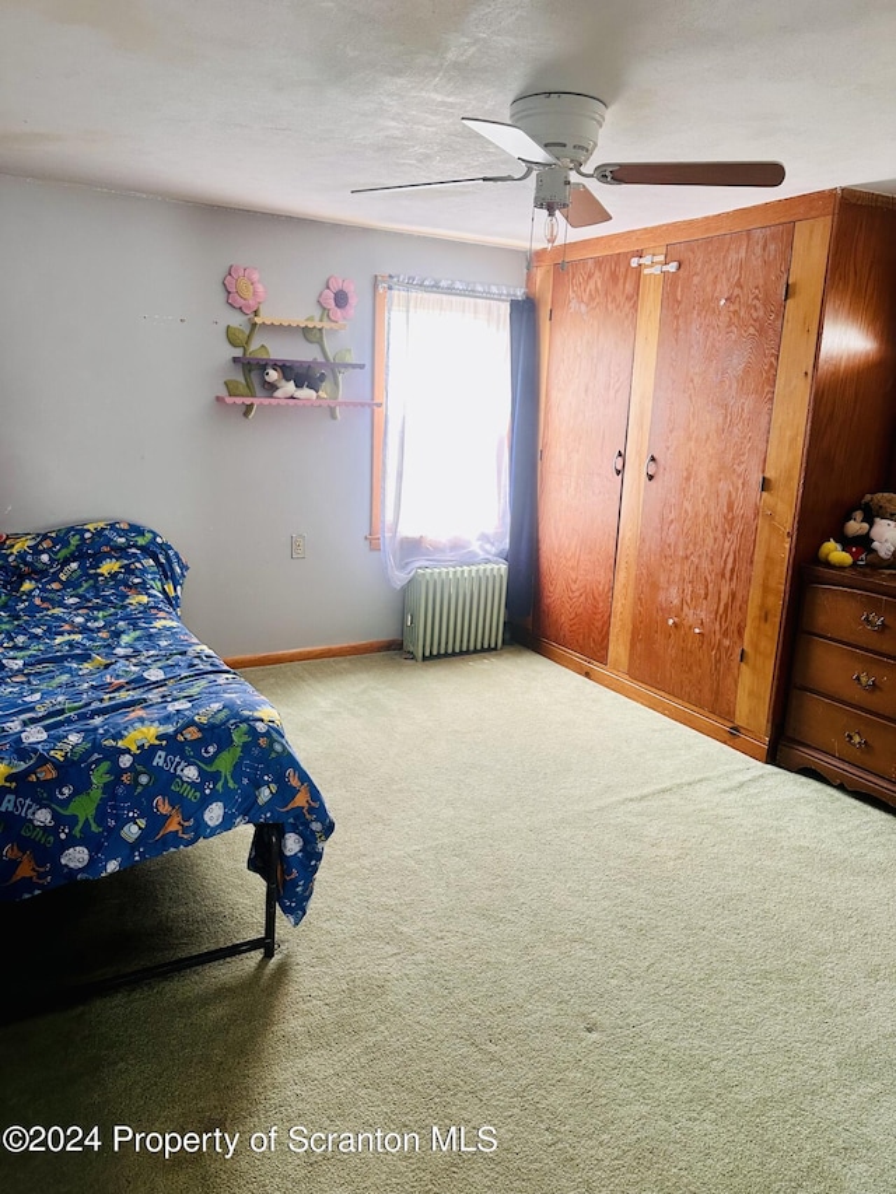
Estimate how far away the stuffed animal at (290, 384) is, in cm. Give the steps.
Edge pixels: (262, 378), (325, 381)
Physical size ≈ 30.2 cm
Apparent size = √((325 − 262)² + (381 − 378)²) = 63 px
Focal length ≈ 840 px
Distance = focal length × physical size / apparent size = 840 × 30.2 / 63 = 402.7 cm
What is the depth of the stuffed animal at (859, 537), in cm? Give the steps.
Edge pixels: (860, 504), (855, 564)
Physical size ≈ 23.7 cm
Apparent size = √((860 − 855)² + (564 − 504)²) = 60 px
Distance = focal length × physical size / apparent size = 840 × 23.7 / 60 = 331.8 cm
